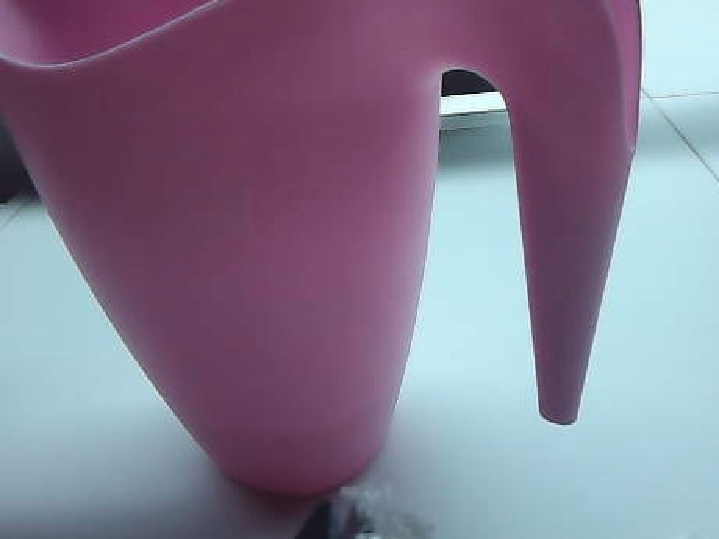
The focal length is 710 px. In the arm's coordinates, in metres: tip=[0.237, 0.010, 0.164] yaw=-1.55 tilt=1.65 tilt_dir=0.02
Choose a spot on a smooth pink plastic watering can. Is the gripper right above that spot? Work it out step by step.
Smooth pink plastic watering can: at (293, 191)
Where the gripper would land: below the image
Error right in the image ≈ -0.023 m
Error up in the image ≈ 0.102 m
Image right, in the arm's axes = (cos(yaw), sin(yaw)) = (cos(-1.55), sin(-1.55)) = (0.021, -1.000)
Image up, in the arm's axes = (-sin(yaw), cos(yaw)) = (1.000, 0.021)
Move = error right * image right + error up * image up = -0.023 * (0.021, -1.000) + 0.102 * (1.000, 0.021) = (0.102, 0.025) m
New position = tip + move = (0.237, 0.010) + (0.102, 0.025) = (0.339, 0.035) m
Distance to move = sqrt(0.102^2 + 0.025^2) = 0.105 m
Lined up (within 0.02 m)? 0.105 >= 0.02, so no
